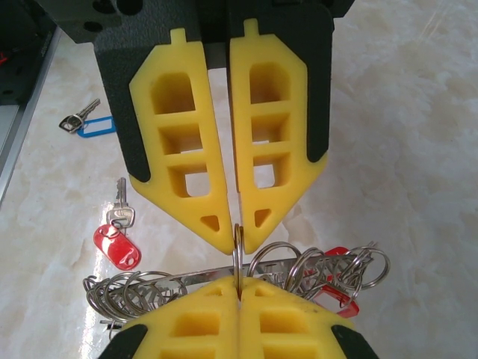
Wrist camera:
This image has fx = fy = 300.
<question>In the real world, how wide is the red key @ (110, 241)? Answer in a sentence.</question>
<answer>It measures about 2.3 centimeters.</answer>
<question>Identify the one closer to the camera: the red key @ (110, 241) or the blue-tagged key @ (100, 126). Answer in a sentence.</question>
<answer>The red key is the nearer one.</answer>
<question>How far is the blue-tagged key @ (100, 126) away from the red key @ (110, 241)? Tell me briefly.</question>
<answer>Around 13.1 centimeters.</answer>
